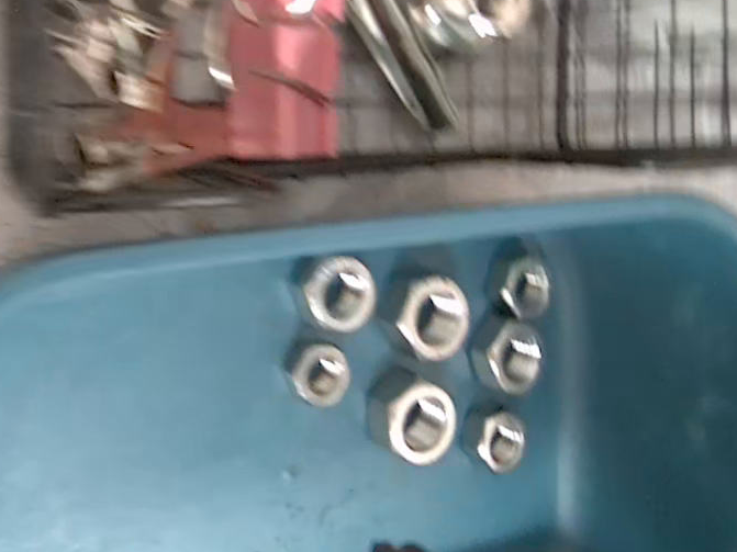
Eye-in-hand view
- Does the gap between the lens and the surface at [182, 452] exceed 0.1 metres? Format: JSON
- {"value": true}
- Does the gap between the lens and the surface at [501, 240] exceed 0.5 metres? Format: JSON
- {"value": false}
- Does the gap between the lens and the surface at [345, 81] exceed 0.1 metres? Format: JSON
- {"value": true}
